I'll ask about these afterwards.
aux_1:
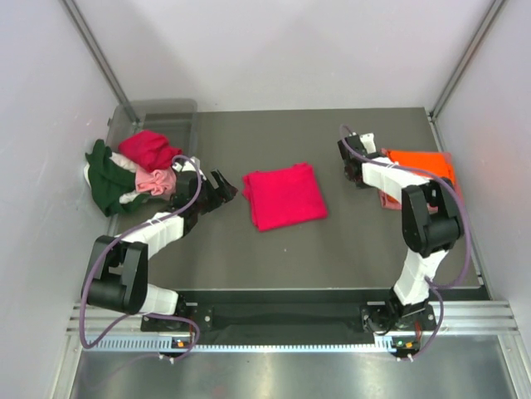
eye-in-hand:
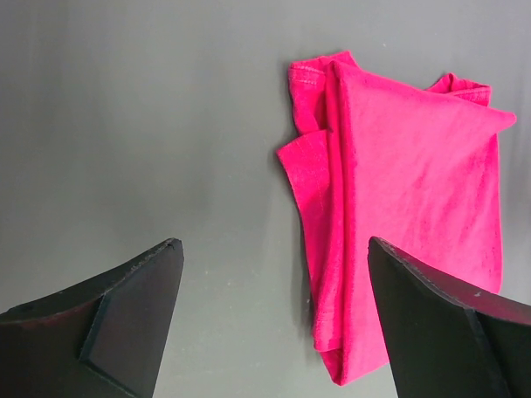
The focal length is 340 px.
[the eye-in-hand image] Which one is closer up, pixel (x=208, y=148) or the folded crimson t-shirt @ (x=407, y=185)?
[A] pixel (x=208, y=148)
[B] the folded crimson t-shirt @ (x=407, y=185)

[A]

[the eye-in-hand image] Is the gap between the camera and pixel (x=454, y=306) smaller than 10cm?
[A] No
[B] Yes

[B]

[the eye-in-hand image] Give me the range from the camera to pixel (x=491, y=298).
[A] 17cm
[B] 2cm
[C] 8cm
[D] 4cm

[C]

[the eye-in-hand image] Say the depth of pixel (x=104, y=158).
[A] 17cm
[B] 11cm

[A]

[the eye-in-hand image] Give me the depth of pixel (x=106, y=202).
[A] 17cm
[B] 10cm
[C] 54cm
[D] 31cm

[A]

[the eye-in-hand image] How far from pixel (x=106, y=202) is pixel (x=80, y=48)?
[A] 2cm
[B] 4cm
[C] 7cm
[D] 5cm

[C]

